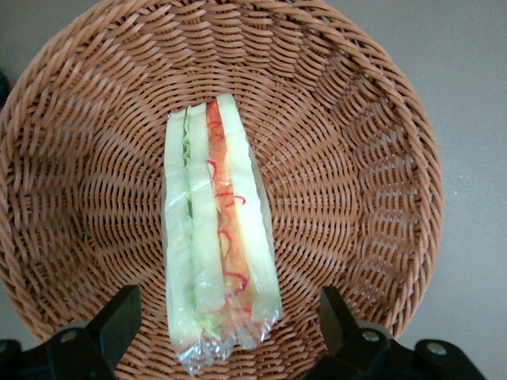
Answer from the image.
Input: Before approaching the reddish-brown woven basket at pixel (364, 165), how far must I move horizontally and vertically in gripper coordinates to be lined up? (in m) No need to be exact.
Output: Move 0.09m right and 0.06m up.
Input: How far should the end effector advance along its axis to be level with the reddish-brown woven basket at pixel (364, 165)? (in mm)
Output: 73mm in the pointing direction.
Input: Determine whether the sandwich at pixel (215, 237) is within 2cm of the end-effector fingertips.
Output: no
